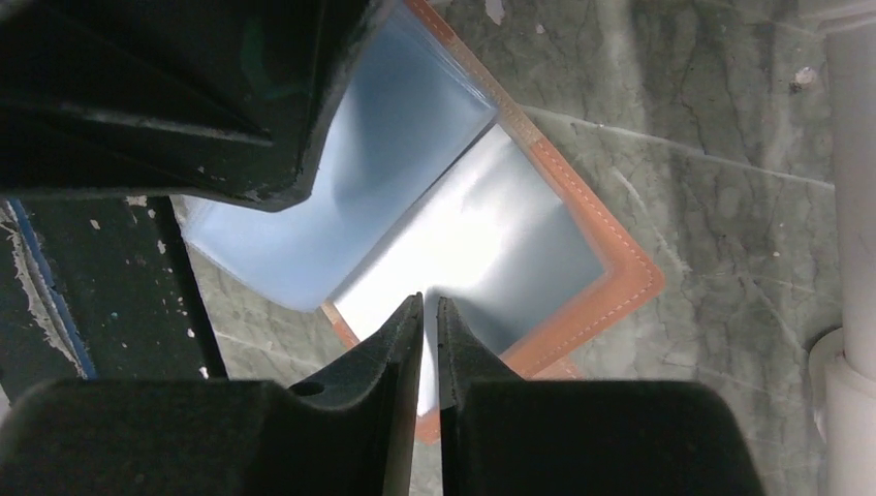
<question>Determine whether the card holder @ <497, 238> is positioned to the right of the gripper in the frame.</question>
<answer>yes</answer>
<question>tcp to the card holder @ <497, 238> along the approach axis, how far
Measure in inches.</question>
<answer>0.7 inches</answer>
